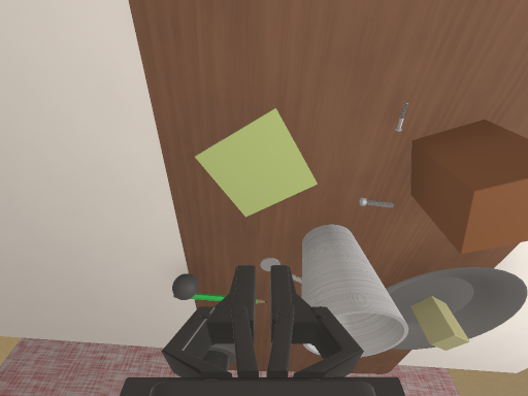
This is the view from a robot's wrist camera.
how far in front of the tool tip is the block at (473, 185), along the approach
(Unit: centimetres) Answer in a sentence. Along where the gripper points, the separation between its tips and the block at (473, 185) is 3.5 cm.
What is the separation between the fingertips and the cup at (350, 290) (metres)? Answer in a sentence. The gap between the jaw tips and the cup at (350, 290) is about 0.083 m.
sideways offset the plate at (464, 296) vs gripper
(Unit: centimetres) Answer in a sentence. The left/right displacement of the plate at (464, 296) relative to the tool tip is 27.2 cm to the right.
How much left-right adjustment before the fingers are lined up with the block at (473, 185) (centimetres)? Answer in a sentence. In the left-right direction, the block at (473, 185) is displaced from the claw by 12.4 cm to the right.
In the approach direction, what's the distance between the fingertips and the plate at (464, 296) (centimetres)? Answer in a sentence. The axial distance from the jaws to the plate at (464, 296) is 10.1 cm.
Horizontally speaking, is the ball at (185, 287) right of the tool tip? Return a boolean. false
